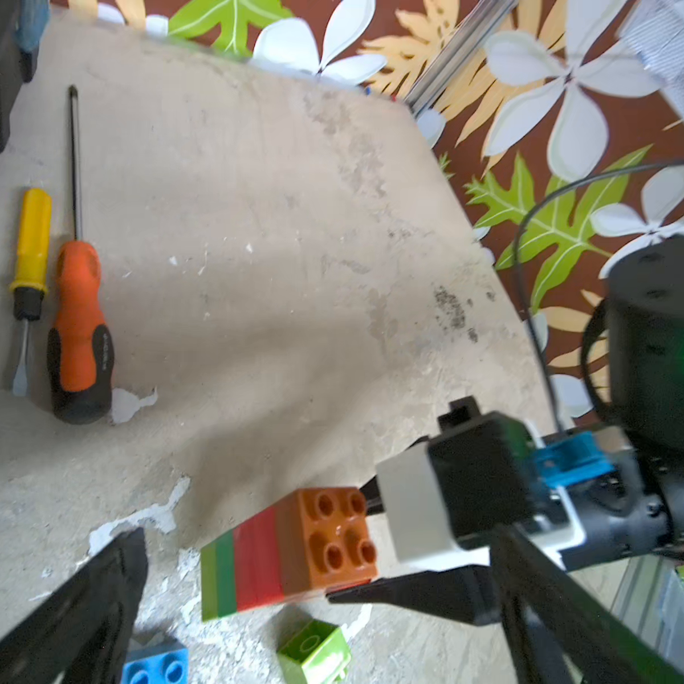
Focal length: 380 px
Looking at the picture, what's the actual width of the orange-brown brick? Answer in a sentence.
To grasp the orange-brown brick, the gripper must open about 0.035 m.

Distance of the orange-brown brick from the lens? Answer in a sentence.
The range from the camera to the orange-brown brick is 0.137 m.

